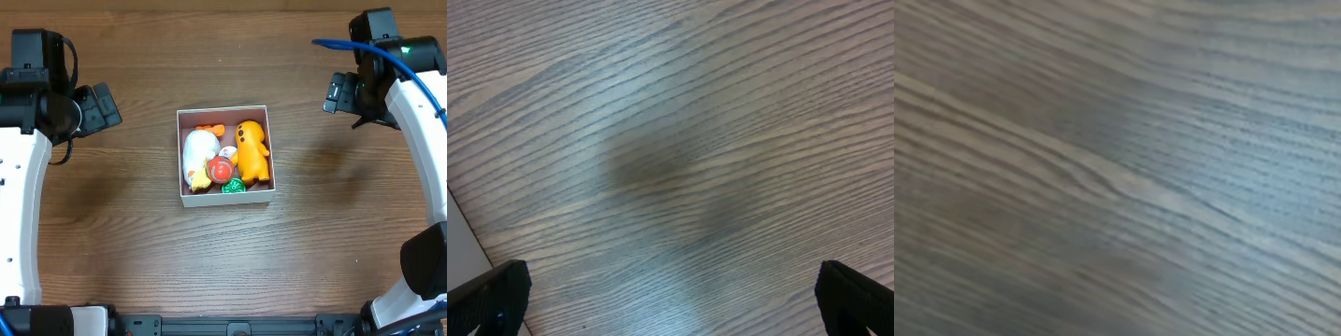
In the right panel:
What's the depth of the point at (917, 193) in this frame? Use centimetres. Leave out the unit.
32.1
How far is the point at (1061, 282) from me, looking through this camera? Use centimetres. Leave out the unit.
31.9
Find the depth of the point at (1315, 128). Use centimetres. Leave out the unit.
32.1
Tell me if the point at (1285, 215) is beyond 10 cm from the camera. (Y/N)
Y.
